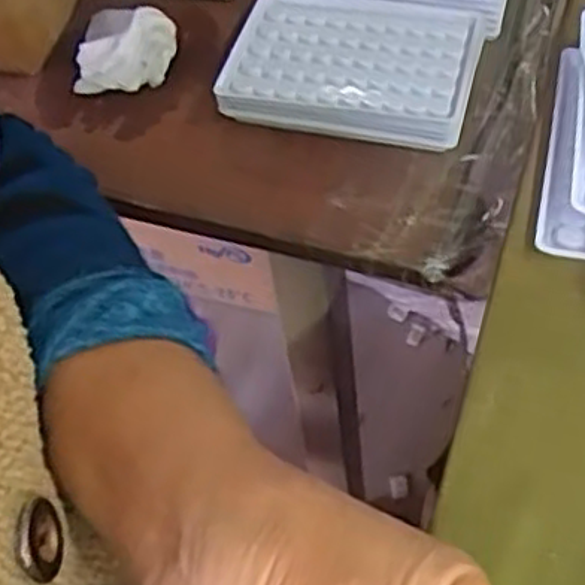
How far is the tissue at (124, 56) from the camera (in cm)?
50.8
